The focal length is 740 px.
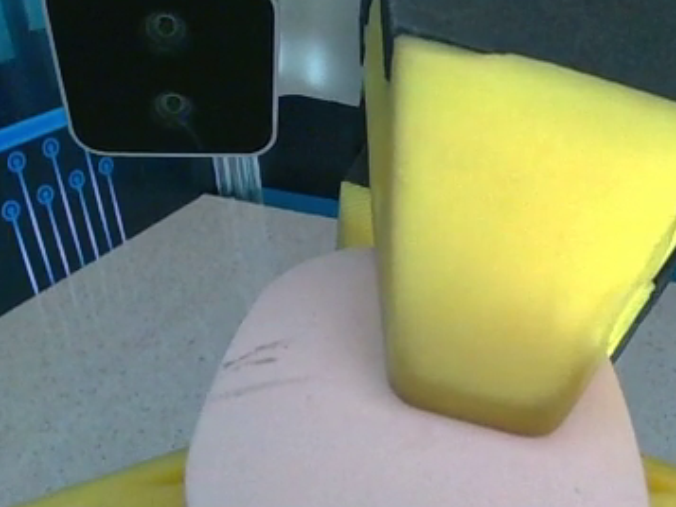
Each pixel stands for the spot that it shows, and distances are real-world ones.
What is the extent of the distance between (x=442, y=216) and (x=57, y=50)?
10.1 centimetres

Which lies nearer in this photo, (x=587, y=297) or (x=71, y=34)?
(x=587, y=297)

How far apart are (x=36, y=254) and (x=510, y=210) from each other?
696 mm

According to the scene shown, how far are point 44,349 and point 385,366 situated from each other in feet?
1.999

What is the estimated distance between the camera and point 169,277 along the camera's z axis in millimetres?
716

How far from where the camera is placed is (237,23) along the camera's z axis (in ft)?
0.455

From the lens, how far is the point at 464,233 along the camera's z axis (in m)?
0.067

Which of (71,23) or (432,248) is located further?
(71,23)

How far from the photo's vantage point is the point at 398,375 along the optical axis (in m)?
0.068

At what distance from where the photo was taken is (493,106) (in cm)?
6.8

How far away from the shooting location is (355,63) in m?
0.155

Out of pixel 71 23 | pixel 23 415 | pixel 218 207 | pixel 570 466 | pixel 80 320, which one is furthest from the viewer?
pixel 218 207

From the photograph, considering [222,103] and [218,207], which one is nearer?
[222,103]

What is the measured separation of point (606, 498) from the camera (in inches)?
2.38

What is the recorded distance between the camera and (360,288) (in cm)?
8.3

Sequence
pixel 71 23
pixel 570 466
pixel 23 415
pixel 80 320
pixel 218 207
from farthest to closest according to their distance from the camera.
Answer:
1. pixel 218 207
2. pixel 80 320
3. pixel 23 415
4. pixel 71 23
5. pixel 570 466

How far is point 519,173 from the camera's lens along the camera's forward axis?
0.218 feet

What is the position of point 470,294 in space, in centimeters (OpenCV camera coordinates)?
(1.2, 0.4, 6.6)

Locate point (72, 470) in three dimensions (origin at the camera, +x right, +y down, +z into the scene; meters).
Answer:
(-0.171, 0.140, 0.500)

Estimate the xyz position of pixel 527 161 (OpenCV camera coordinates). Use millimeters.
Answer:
(17, -8, 67)

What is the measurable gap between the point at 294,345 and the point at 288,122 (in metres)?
0.792

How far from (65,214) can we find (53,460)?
27.9 centimetres
